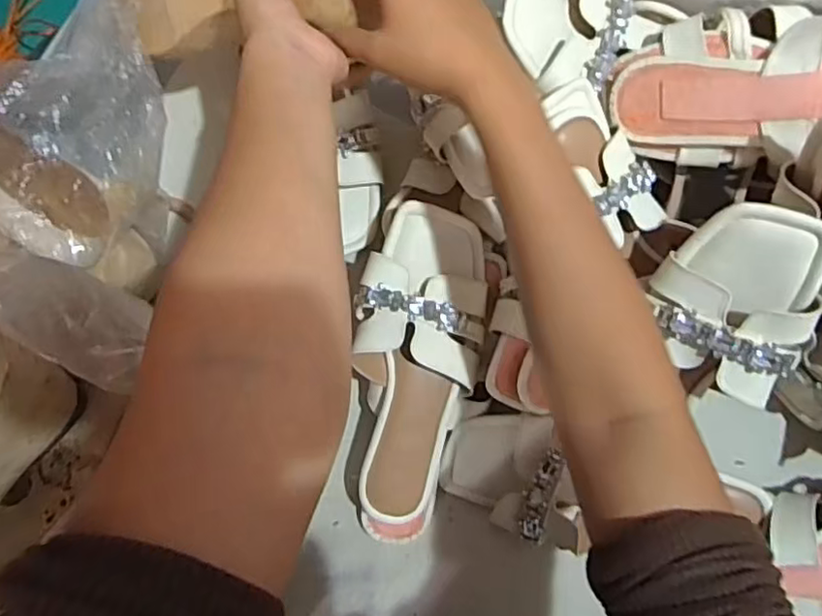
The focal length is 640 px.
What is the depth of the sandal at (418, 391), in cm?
48.9
